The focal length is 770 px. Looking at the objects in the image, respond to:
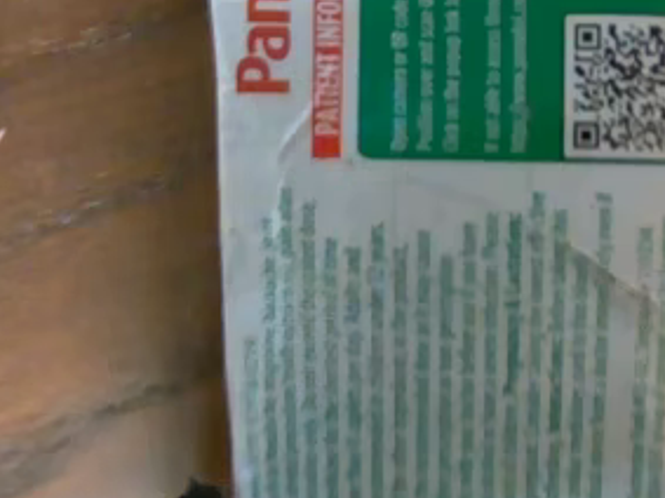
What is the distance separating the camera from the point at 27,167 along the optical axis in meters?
0.11

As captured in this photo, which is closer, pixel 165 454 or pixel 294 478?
pixel 294 478

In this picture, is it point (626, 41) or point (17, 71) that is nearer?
point (626, 41)

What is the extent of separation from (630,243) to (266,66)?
3.8cm

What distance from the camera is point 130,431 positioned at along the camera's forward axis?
0.11 metres

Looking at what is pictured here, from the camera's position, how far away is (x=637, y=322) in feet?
0.23

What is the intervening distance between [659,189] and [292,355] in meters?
0.04

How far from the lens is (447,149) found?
70mm

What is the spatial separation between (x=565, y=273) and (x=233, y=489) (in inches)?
1.55

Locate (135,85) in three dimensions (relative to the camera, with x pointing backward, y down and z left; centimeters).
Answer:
(-10.3, -2.0, 2.4)

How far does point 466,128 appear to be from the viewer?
0.230 ft

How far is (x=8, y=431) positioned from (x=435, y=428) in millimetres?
65

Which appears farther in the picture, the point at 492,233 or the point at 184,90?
the point at 184,90

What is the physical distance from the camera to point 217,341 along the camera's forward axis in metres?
0.10

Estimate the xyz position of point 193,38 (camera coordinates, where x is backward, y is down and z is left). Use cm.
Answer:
(-10.1, -2.6, 1.7)

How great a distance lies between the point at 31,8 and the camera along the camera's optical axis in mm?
103

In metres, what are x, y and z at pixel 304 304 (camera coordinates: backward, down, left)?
(-0.074, 0.005, 0.002)

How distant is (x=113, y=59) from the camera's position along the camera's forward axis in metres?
0.10

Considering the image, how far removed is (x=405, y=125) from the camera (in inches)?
2.79

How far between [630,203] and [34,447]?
85mm

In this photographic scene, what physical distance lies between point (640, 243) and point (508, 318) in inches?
0.57
